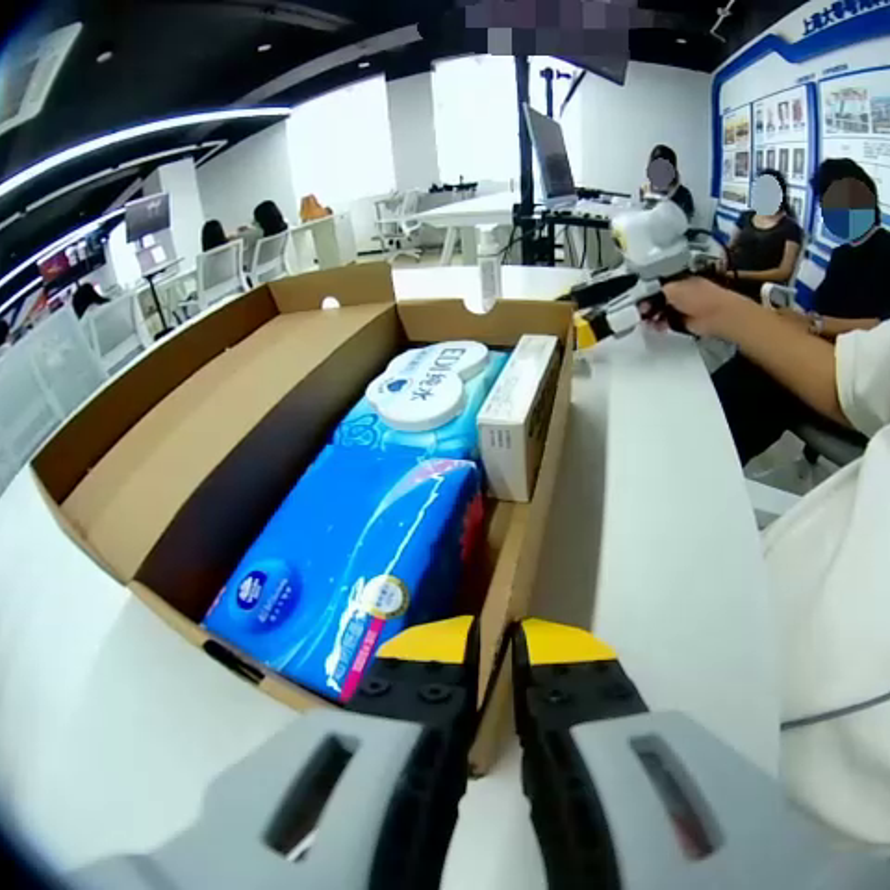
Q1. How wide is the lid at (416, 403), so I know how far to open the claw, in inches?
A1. 2.3 inches

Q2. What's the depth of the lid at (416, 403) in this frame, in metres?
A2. 0.245 metres

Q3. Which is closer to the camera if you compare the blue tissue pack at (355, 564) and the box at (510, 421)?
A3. the blue tissue pack

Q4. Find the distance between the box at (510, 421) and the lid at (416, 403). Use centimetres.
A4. 6.7 centimetres

